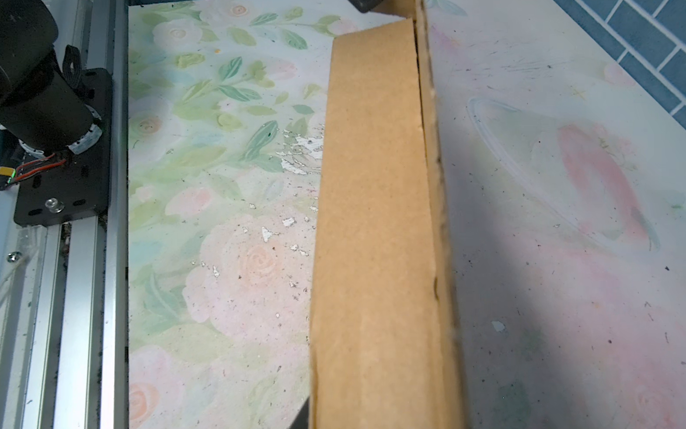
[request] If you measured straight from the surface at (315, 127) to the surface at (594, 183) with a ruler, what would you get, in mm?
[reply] 349 millimetres
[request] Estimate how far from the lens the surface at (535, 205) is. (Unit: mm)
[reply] 319 millimetres
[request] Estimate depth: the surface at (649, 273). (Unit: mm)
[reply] 275 millimetres
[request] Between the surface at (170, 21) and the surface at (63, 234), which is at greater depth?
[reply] the surface at (170, 21)
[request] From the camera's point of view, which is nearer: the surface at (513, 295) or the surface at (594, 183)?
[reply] the surface at (513, 295)
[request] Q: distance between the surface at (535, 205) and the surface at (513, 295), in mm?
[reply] 113 millimetres
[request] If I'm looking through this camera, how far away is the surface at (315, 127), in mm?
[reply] 377 millimetres
